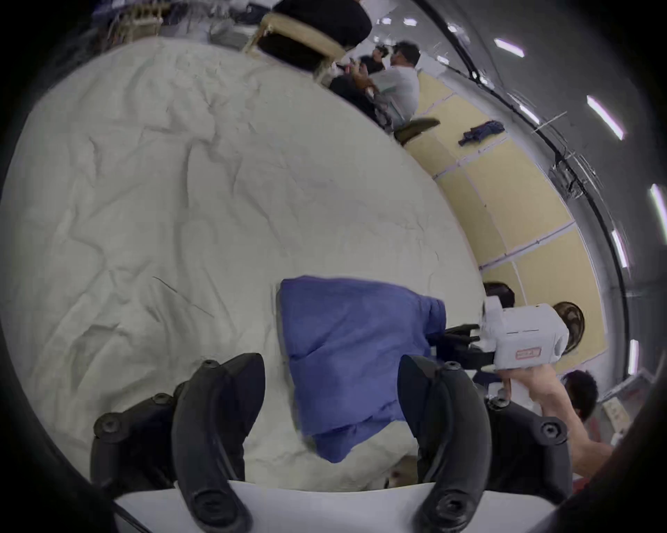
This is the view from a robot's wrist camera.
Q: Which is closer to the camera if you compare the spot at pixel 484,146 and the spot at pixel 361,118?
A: the spot at pixel 361,118
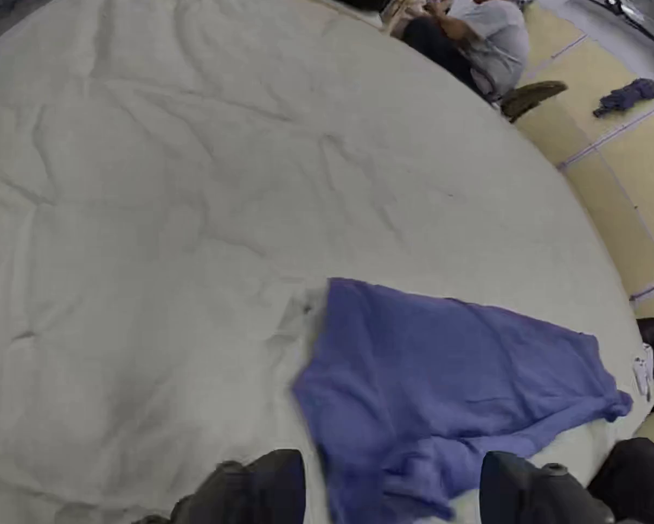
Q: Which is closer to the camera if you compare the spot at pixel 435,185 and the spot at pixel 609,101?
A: the spot at pixel 435,185
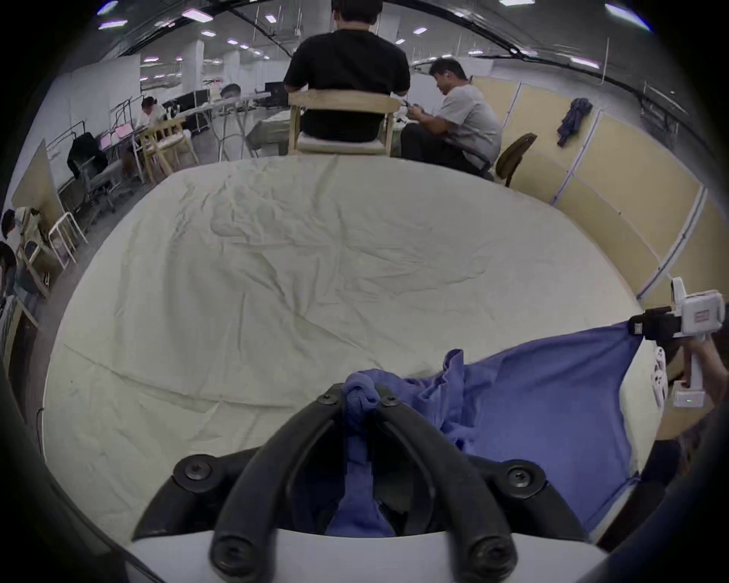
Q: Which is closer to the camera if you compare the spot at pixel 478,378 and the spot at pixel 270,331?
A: the spot at pixel 478,378
